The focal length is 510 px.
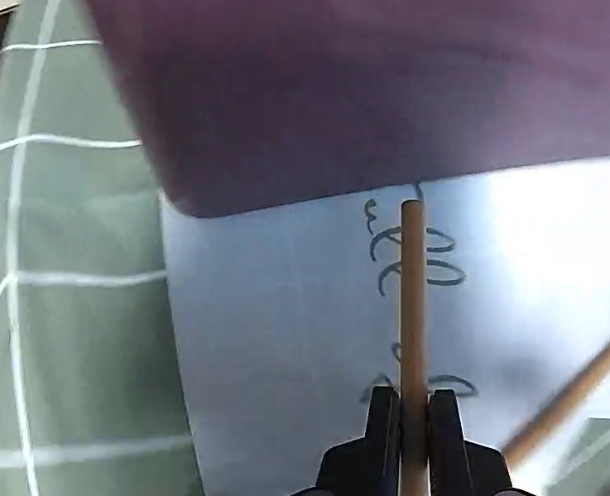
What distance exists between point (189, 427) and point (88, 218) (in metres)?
0.067

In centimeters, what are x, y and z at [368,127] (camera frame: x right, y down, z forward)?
(1.5, -3.1, 12.5)

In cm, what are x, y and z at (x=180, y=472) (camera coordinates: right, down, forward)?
(-3.5, 5.8, 12.4)

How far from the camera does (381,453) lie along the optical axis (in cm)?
9.1

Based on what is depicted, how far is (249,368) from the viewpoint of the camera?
135mm

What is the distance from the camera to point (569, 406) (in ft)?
0.424

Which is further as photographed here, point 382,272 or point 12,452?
point 382,272

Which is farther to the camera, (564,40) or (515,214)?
(515,214)

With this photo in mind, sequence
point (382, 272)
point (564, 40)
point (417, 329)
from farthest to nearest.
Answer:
point (382, 272) → point (417, 329) → point (564, 40)

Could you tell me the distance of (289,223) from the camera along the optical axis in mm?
150

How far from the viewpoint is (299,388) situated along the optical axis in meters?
0.133

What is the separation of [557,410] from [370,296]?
0.211 ft

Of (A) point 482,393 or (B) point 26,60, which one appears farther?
(B) point 26,60

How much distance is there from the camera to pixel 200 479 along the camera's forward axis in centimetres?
12.4

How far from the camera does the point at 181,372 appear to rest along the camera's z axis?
0.134 meters

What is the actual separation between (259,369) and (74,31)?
0.143m

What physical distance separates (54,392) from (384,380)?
0.090m

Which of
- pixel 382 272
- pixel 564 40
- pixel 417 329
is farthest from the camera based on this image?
pixel 382 272

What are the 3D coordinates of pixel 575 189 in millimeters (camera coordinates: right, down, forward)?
(91, -21, 156)

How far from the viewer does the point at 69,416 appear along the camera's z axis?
0.120 meters

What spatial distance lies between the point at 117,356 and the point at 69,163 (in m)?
0.062

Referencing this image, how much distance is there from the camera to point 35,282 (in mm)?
129

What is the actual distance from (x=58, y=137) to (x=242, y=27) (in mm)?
91
